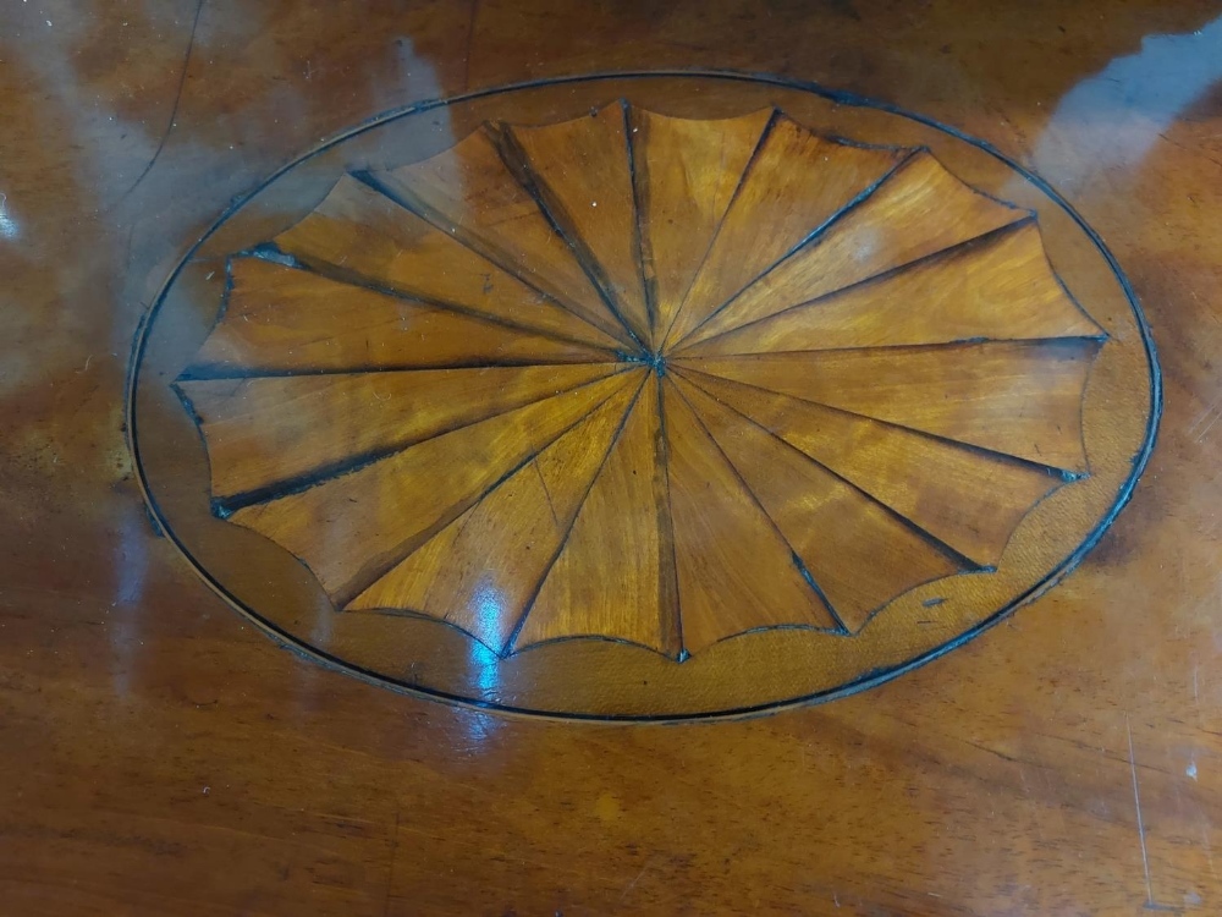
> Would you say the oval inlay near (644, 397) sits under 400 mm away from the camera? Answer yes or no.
yes
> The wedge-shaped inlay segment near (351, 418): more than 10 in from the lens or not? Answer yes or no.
no
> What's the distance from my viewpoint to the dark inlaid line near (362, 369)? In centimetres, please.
18.2 cm
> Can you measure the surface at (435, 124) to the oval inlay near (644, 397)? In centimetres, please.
5.5 cm
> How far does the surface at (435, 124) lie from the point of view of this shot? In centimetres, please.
20.1 cm
